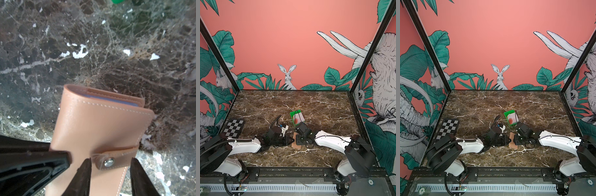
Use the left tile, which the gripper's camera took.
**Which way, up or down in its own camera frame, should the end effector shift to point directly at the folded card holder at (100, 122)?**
Up

